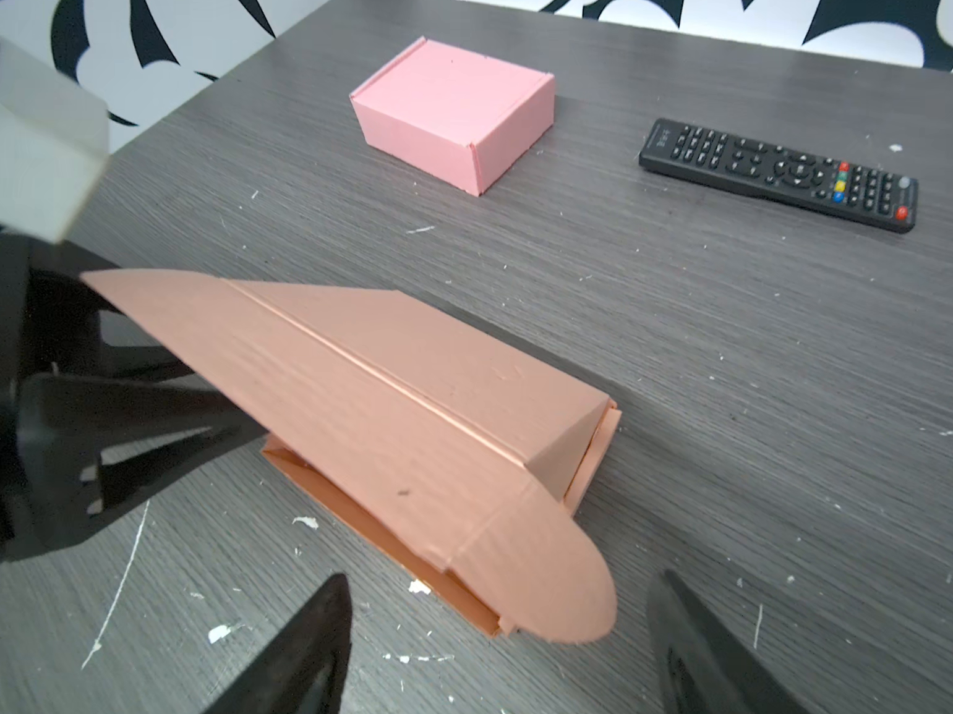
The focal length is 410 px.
The jaws are nearer to one of the half-formed peach corrugated-cardboard box at (440, 437) and the black remote at (696, 154), namely the half-formed peach corrugated-cardboard box.
With respect to the fingers, the pink box at (452, 110) is located on the left.
Along the gripper's pointing direction, the pink box at (452, 110) lies ahead of the fingertips by 32.7 cm.
The up/down move of the end effector in its own frame that lines it up with the pink box at (452, 110) is 10.2 cm up.
